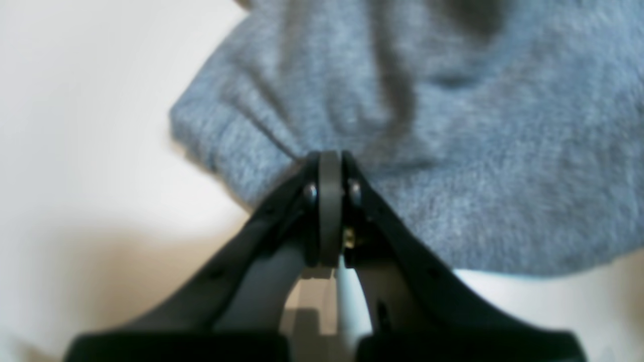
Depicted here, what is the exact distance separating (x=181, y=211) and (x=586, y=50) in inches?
8.21

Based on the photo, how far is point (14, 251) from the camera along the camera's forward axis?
0.13 m

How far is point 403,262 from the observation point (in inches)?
2.56

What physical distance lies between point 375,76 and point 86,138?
147 millimetres

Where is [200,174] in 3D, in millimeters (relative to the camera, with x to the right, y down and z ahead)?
(-61, -4, 131)

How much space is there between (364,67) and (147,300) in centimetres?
14.7

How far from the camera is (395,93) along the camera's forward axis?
130 mm

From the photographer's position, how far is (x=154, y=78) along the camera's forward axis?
0.457 ft

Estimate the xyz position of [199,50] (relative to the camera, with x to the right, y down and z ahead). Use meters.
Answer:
(-0.066, -0.070, 0.142)

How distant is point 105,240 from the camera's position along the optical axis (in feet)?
0.42

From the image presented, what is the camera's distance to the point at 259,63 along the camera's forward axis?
137mm

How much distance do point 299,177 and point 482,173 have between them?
0.289 ft

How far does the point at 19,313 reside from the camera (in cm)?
12.2

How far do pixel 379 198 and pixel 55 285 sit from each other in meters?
0.15

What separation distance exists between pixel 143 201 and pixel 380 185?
0.370 ft

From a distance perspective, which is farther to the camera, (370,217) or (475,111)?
(475,111)

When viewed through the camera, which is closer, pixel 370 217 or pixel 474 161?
pixel 370 217

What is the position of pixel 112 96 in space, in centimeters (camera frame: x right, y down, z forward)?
(-11.0, -4.5, 13.9)

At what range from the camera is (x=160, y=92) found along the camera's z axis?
138 mm

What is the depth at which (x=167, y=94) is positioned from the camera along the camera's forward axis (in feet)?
0.45
